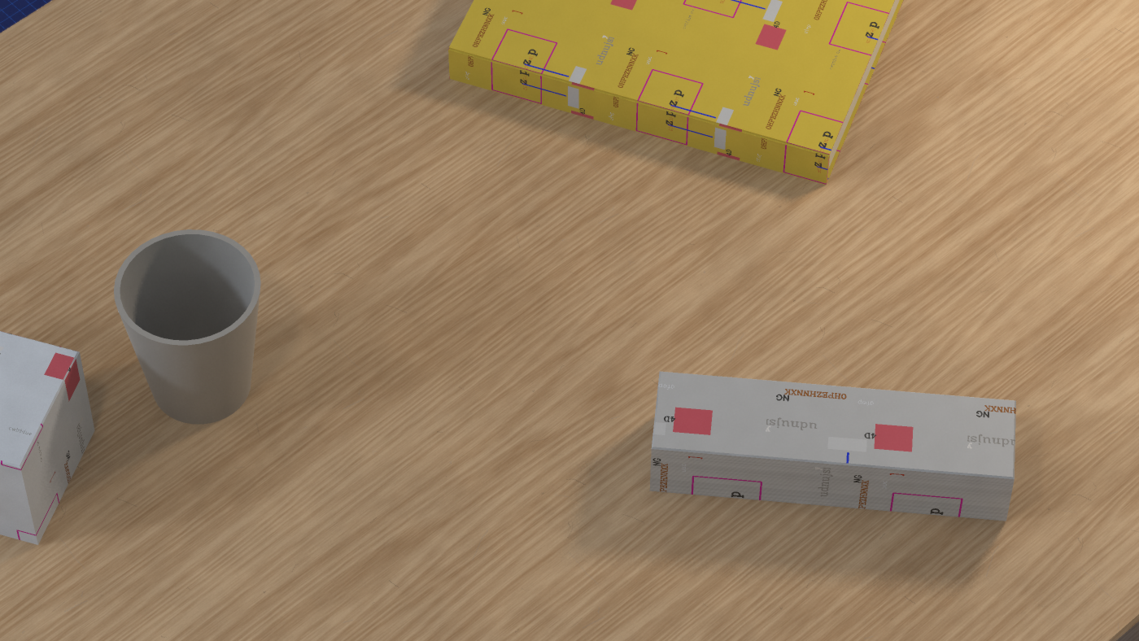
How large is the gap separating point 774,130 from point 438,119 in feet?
0.61

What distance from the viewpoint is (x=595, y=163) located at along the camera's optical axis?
1.80m

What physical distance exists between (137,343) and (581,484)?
233 mm

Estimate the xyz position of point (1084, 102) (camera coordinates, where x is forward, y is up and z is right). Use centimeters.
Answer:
(182.8, 12.0, 28.3)

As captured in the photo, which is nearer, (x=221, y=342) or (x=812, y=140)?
(x=221, y=342)

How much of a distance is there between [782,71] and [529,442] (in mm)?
267

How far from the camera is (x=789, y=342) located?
172.7 cm

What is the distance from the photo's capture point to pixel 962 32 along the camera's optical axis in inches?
73.18

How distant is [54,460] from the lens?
5.390ft

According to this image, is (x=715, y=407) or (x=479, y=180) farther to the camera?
(x=479, y=180)

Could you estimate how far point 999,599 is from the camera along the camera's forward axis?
1.63 meters

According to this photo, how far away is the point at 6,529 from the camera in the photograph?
5.406 feet

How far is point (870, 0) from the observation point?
1.84 m

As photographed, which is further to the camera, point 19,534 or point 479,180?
point 479,180

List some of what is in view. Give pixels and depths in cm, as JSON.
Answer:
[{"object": "cup", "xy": [192, 306], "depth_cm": 170.1}]

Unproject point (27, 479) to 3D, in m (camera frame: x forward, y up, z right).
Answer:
(1.610, -0.077, -0.263)

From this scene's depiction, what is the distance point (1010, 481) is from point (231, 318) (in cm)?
40.3

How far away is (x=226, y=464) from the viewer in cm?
168.0
